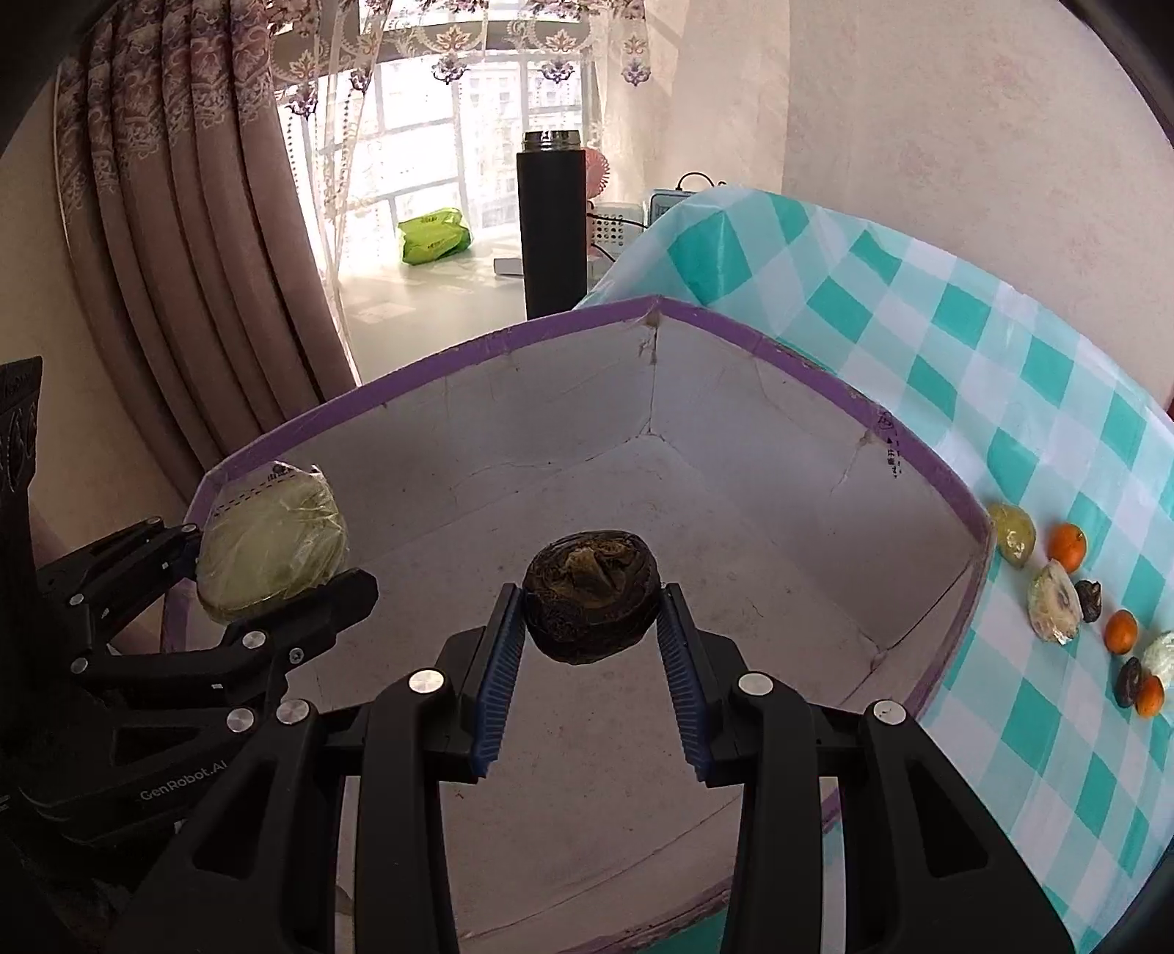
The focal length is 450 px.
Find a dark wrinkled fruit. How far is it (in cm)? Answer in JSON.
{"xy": [588, 588], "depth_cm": 11.2}
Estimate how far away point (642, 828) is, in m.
0.17
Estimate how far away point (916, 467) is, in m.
0.17
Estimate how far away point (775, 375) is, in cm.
23.7
